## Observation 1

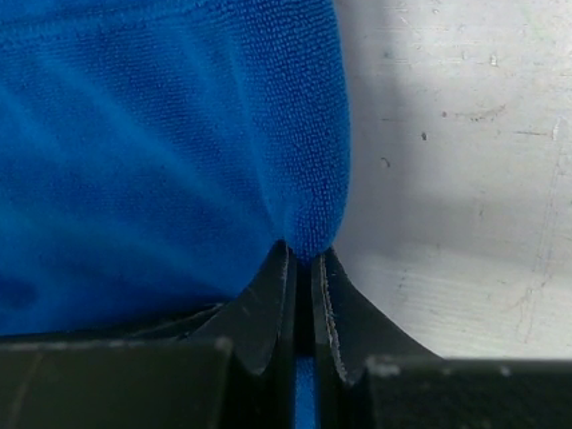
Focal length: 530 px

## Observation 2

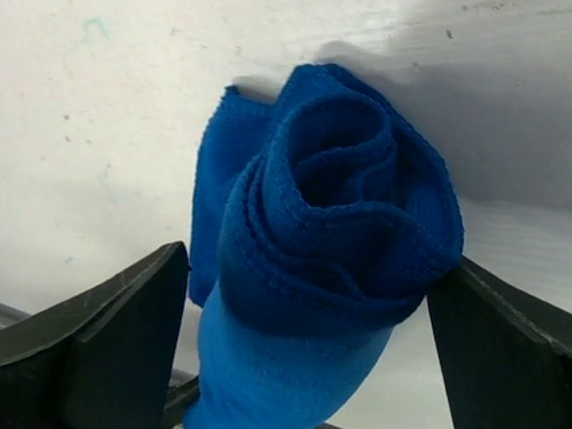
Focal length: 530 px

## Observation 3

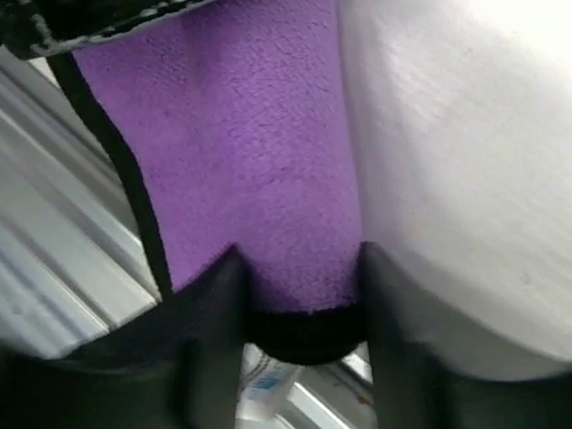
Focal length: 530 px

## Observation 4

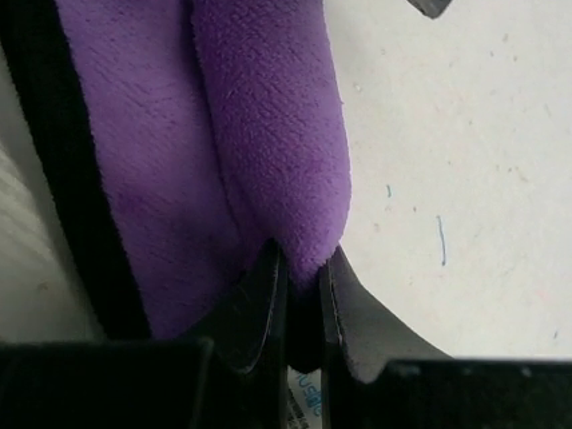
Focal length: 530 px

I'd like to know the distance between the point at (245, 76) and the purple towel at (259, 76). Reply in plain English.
The estimated distance from the purple towel at (259, 76) to the point at (245, 76) is 0.4 cm.
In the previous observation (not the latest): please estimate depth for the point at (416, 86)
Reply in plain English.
The camera is separated from the point at (416, 86) by 14.9 cm.
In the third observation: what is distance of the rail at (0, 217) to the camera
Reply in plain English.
The camera depth at the rail at (0, 217) is 24.3 cm.
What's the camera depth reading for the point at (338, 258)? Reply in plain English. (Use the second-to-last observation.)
The image puts the point at (338, 258) at a depth of 13.7 cm.
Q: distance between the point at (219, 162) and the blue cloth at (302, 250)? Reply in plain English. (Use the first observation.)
The estimated distance from the blue cloth at (302, 250) to the point at (219, 162) is 3.7 cm.
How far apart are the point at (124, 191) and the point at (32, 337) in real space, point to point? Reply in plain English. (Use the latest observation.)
The 3D distance between the point at (124, 191) and the point at (32, 337) comes to 4.4 cm.
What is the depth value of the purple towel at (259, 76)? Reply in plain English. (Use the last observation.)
The range from the camera to the purple towel at (259, 76) is 13.6 cm.
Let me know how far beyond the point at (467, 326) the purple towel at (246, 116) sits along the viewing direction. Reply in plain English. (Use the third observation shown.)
With the point at (467, 326) set to zero depth, the purple towel at (246, 116) sits at 4.8 cm.
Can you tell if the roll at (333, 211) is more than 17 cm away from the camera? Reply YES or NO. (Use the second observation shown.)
NO
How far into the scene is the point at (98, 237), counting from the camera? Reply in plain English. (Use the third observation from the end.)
The point at (98, 237) lies at roughly 32.2 cm from the camera.
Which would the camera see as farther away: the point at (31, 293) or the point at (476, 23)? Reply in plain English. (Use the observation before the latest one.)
In terms of distance to the camera, between the point at (31, 293) and the point at (476, 23) the larger belongs to the point at (31, 293).
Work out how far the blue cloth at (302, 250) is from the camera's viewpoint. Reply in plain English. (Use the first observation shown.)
The blue cloth at (302, 250) lies at roughly 13.0 cm from the camera.
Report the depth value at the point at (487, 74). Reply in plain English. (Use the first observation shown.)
The distance between the camera and the point at (487, 74) comes out to 12.5 cm.
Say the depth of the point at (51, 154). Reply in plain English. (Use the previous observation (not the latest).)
Along the camera's viewing axis, the point at (51, 154) is 22.0 cm out.
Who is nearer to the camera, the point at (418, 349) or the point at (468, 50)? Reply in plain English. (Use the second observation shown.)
Of the two, the point at (418, 349) and the point at (468, 50), the one nearest the camera is the point at (468, 50).
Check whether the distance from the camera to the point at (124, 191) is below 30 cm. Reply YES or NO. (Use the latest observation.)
YES
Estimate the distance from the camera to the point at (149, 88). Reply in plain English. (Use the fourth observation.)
The range from the camera to the point at (149, 88) is 14.8 cm.
